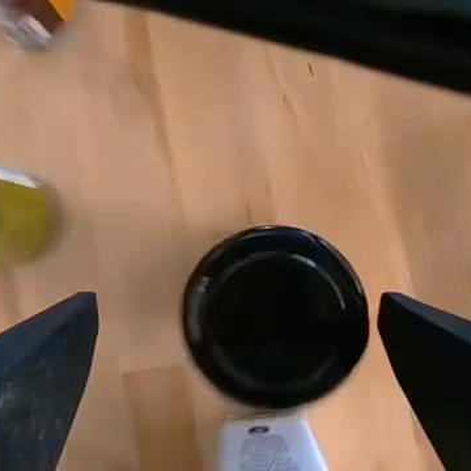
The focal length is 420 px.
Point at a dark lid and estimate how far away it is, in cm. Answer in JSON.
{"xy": [275, 301], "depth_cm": 10.0}
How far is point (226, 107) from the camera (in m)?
0.204
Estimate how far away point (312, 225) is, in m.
0.201
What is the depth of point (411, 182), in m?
0.198
